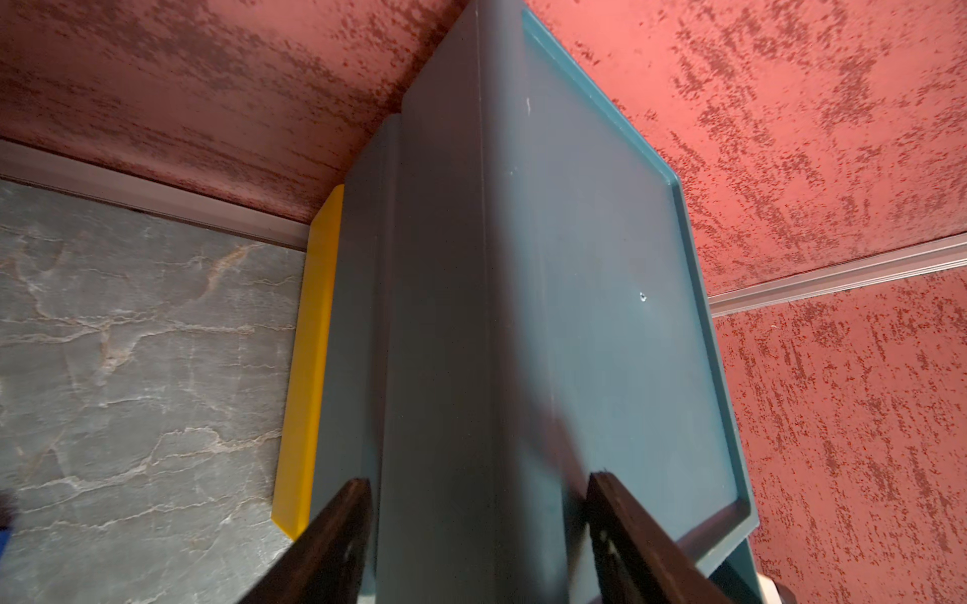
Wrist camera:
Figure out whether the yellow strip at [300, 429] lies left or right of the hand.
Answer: Left.
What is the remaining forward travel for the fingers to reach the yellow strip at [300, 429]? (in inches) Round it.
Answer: 3 in.
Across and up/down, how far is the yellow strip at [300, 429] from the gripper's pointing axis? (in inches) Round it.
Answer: 4 in left, then 3 in down.
